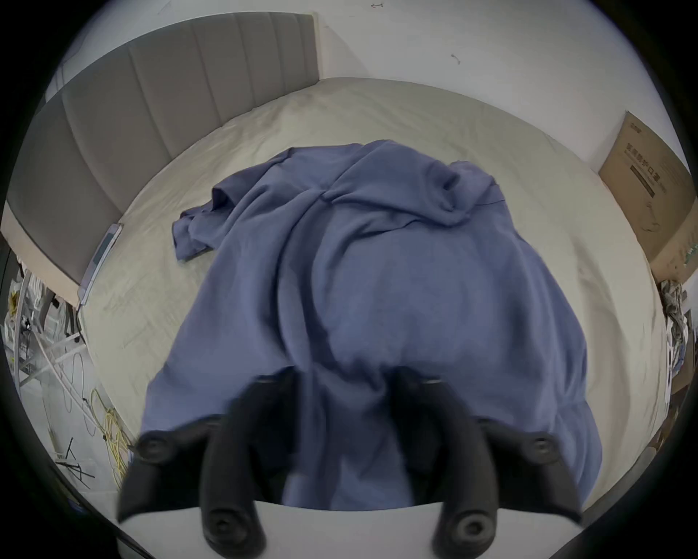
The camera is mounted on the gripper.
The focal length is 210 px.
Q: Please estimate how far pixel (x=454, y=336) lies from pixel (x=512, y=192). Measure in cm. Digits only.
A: 20.7
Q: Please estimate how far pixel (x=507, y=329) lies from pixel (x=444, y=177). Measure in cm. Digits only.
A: 15.8
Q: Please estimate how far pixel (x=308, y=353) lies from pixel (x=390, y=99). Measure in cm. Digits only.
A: 55.2
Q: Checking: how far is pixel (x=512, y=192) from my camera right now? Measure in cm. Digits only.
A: 19.2
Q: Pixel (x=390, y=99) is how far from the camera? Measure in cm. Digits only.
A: 36.6
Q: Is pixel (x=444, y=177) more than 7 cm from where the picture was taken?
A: yes
